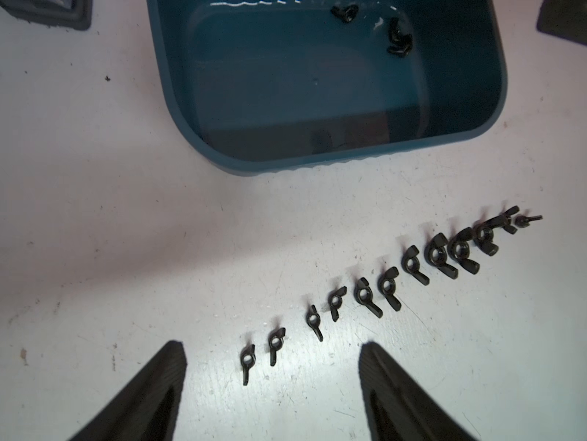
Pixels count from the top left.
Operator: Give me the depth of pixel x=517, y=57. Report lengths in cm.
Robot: 29.7 centimeters
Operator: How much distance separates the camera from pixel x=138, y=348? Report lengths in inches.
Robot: 6.7 inches
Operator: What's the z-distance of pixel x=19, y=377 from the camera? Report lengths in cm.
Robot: 14.8 centimeters
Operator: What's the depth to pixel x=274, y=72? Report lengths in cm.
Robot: 21.1 centimeters
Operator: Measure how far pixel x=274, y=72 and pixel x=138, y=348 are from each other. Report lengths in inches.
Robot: 9.1 inches
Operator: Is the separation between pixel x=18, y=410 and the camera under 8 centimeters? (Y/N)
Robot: N
